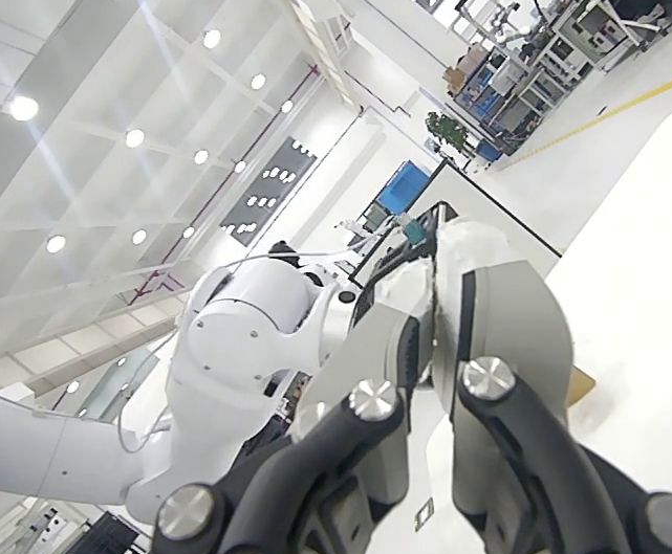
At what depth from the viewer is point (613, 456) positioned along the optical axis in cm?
33.3

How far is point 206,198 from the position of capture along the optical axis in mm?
6911

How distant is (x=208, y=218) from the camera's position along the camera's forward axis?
694.1 cm

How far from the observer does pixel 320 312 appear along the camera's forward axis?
423 mm

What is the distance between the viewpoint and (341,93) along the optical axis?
6462 mm

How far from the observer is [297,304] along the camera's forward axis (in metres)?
0.45

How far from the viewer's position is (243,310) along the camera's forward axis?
0.43 meters

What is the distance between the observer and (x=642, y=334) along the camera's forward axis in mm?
397

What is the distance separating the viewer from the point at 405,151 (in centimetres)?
635.2
